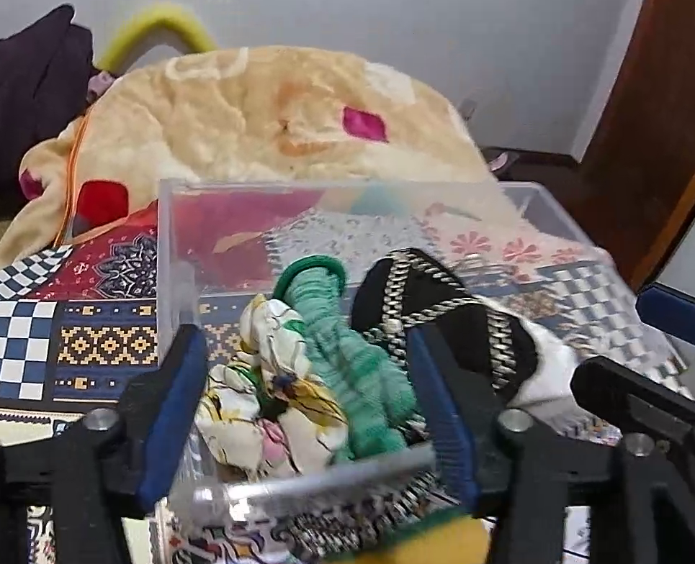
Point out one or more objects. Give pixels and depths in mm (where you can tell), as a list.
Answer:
- clear plastic box (346, 190)
- floral cloth (281, 334): 185 mm
- white cloth (547, 370)
- patterned bedspread (21, 334): 207 mm
- cream blanket (274, 118): 673 mm
- dark purple garment (21, 103): 528 mm

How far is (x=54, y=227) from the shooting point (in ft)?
1.447

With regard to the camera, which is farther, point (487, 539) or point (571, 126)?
point (571, 126)

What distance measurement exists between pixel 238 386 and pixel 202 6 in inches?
55.56

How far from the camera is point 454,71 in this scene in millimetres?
1646

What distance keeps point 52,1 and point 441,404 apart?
1.563 metres

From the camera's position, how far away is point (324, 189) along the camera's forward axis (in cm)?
24.1

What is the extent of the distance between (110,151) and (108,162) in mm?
28

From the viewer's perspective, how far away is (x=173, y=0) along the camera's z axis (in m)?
1.120

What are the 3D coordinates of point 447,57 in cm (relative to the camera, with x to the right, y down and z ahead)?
(42.2, -89.0, 158.7)

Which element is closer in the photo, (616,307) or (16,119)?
(616,307)

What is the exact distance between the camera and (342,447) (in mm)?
156

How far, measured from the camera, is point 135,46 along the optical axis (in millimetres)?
1166

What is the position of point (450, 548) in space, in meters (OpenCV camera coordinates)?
(0.044, 0.110, 0.154)

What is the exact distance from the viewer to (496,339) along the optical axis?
181mm

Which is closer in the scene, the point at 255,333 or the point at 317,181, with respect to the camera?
the point at 255,333

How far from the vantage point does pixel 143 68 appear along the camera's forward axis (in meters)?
0.678

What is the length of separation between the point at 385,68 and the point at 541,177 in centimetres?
157.7
